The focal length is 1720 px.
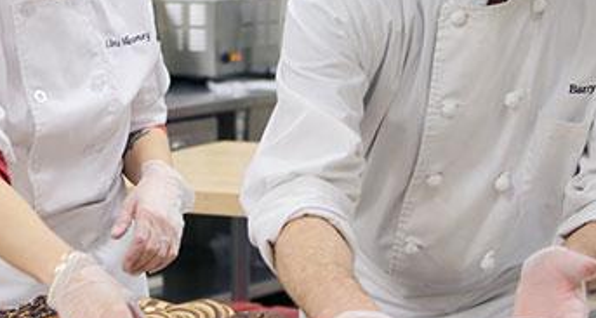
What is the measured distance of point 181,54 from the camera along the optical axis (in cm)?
617

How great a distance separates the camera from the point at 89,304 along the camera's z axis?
217cm

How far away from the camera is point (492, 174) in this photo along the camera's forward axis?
2447mm

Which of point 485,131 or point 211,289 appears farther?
point 211,289

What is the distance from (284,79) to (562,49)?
1.35 ft

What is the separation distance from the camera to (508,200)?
2.46 metres

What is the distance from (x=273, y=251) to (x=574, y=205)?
1.72 feet

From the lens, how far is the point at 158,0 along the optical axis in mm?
6221

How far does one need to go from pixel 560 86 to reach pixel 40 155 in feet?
3.03

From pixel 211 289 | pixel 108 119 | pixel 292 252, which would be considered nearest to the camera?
pixel 292 252

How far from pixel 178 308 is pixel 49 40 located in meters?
0.63

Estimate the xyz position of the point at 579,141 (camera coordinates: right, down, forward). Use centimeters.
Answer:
(40, -2, 244)

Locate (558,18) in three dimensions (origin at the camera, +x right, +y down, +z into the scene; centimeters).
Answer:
(36, -20, 239)

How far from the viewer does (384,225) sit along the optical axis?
2542mm

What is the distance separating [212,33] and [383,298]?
352 centimetres

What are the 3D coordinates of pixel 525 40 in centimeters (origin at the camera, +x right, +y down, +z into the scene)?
(32, -16, 239)

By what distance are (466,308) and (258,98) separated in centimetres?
340

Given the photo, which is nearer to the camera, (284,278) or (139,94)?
(284,278)

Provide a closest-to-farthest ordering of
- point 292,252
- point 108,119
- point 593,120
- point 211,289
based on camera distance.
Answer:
point 292,252
point 593,120
point 108,119
point 211,289

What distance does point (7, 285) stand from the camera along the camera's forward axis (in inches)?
113

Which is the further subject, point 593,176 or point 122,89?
point 122,89

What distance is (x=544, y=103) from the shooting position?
243cm

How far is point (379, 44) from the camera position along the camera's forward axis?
2.35m
